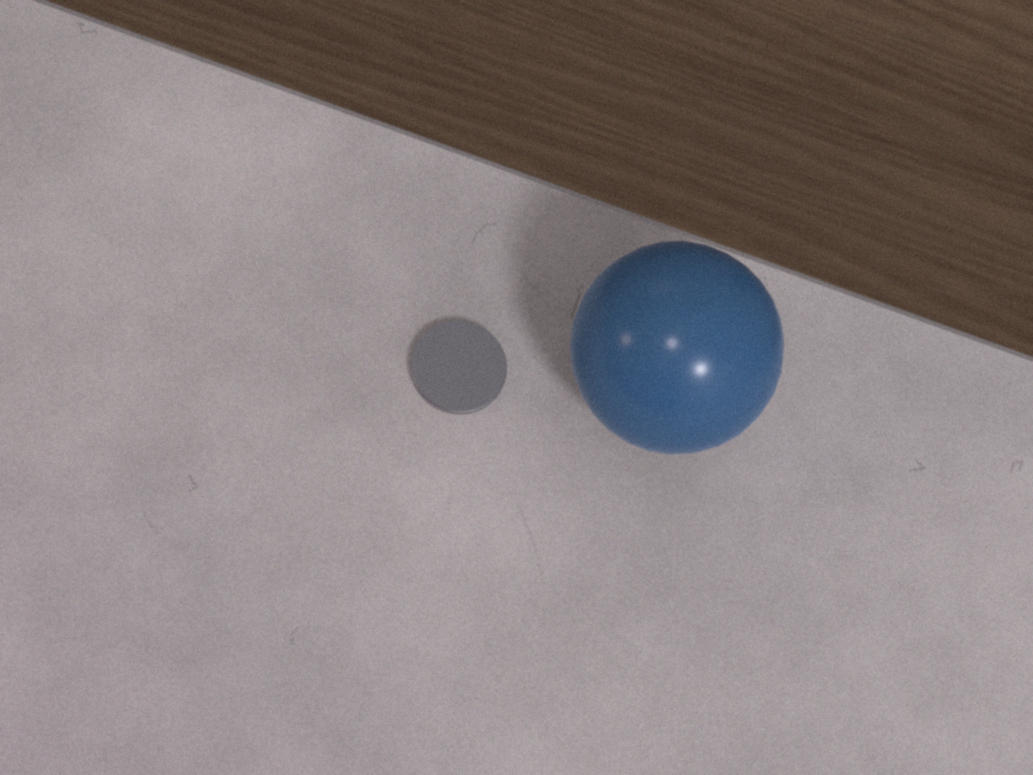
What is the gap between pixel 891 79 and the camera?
4.607 ft

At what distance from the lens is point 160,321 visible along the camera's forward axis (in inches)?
17.70

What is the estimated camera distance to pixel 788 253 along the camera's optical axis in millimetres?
1357

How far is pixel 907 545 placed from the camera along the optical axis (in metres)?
0.456

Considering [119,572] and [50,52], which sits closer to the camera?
[119,572]

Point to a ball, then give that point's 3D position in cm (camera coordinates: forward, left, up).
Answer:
(677, 347), at (41.8, -3.1, 0.8)

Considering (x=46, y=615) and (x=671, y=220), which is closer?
(x=46, y=615)

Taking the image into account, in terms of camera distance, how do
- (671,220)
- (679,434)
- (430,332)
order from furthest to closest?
(671,220), (430,332), (679,434)

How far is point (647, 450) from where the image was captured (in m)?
0.440

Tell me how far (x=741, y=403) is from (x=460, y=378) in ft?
0.202

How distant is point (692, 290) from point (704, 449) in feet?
0.113

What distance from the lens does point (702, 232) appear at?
1.353 meters

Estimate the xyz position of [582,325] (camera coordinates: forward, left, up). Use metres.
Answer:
(0.431, -0.013, 0.012)

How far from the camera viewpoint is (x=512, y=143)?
135.5 centimetres

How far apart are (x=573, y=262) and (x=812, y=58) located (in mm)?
970

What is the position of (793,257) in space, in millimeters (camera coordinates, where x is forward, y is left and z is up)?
(1356, -171, 81)

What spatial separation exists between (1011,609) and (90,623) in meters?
0.188

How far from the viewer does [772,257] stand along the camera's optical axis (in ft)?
4.444
